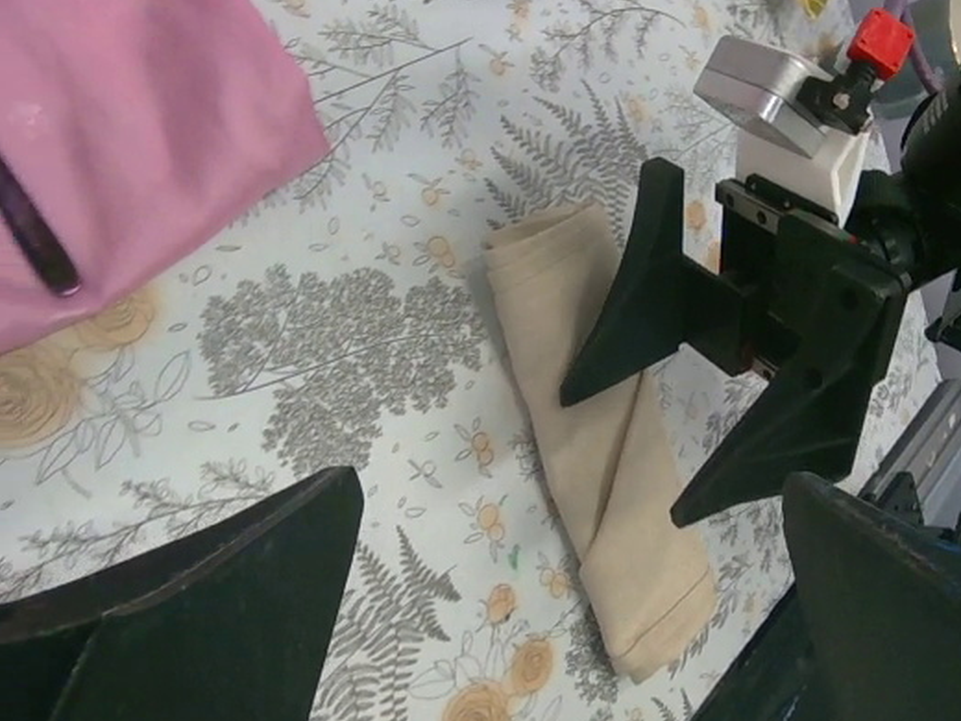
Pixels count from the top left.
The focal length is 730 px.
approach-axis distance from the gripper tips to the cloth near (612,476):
13.7 cm
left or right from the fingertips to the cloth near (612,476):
right
